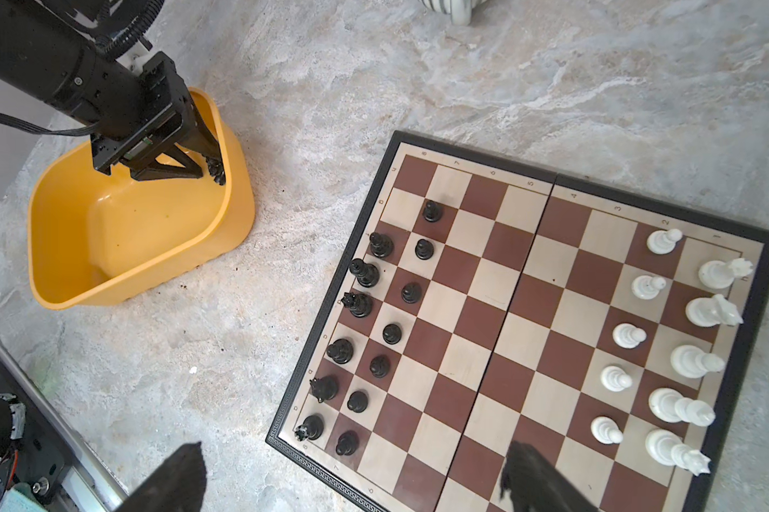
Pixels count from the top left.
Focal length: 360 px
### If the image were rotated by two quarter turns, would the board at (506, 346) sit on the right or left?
left

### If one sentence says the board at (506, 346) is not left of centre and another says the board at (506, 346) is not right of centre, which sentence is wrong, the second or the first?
the second

